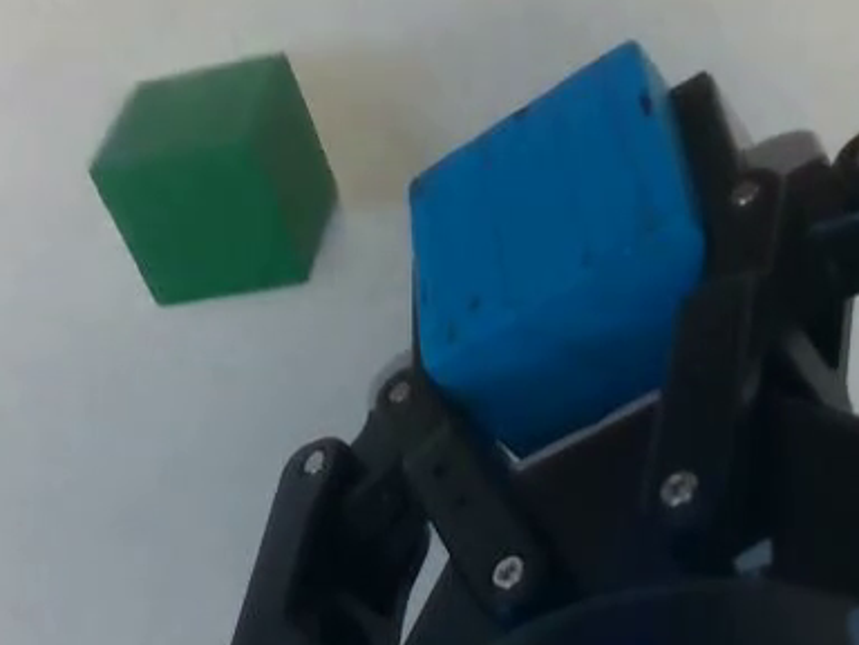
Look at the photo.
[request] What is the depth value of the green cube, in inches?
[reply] 14.6 inches.
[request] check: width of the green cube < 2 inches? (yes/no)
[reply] No.
